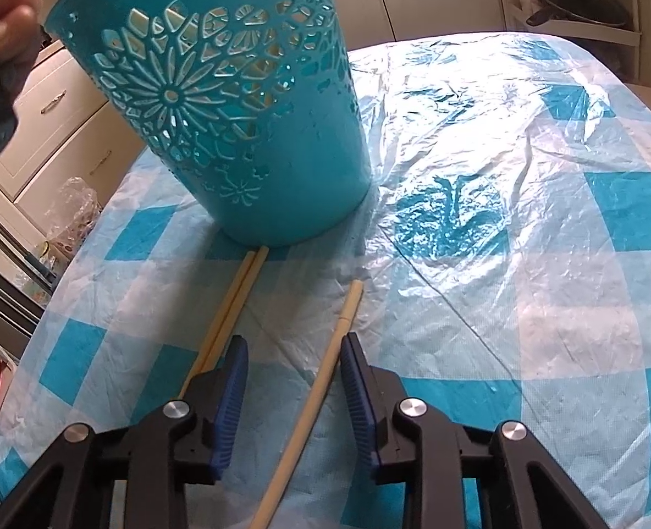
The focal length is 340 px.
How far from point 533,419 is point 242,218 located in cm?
15.3

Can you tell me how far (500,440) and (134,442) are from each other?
0.085 meters

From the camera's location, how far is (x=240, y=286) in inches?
6.54

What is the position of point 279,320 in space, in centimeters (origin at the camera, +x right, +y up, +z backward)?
(-2.0, -2.5, -14.9)

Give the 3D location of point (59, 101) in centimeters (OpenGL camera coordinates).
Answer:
(-98.5, 62.3, -86.7)

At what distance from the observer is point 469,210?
0.155 metres

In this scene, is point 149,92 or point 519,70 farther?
point 519,70

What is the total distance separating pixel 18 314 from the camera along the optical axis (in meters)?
0.466

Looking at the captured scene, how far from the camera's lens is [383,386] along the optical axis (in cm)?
9.2

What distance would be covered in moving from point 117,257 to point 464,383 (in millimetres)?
241

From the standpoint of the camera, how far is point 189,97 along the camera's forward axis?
0.104 meters

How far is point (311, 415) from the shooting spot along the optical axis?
0.382ft

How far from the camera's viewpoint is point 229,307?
0.159 metres

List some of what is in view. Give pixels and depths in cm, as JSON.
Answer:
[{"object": "single long chopstick", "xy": [323, 363], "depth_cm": 12.9}]

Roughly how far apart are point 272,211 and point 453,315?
3.68 inches

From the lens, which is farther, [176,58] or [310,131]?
[310,131]

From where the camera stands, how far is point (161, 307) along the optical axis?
17.7cm

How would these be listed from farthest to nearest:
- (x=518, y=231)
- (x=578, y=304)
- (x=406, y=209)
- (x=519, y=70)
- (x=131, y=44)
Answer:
1. (x=519, y=70)
2. (x=406, y=209)
3. (x=518, y=231)
4. (x=578, y=304)
5. (x=131, y=44)
